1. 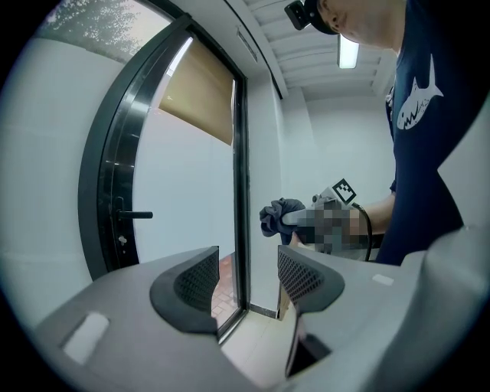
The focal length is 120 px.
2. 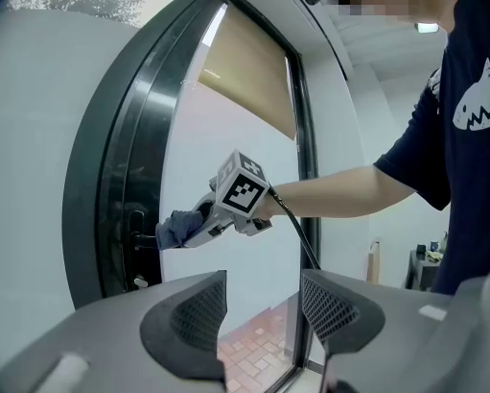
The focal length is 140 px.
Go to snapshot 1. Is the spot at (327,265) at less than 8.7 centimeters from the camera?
Yes
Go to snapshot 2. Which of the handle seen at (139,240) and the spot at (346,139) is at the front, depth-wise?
The handle seen at (139,240)
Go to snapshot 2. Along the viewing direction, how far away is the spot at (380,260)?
74.9 centimeters
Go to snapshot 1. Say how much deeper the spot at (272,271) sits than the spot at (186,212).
36.7 centimeters
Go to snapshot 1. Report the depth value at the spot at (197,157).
61.6 centimeters
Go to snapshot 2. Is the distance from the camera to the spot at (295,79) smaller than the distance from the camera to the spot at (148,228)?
No
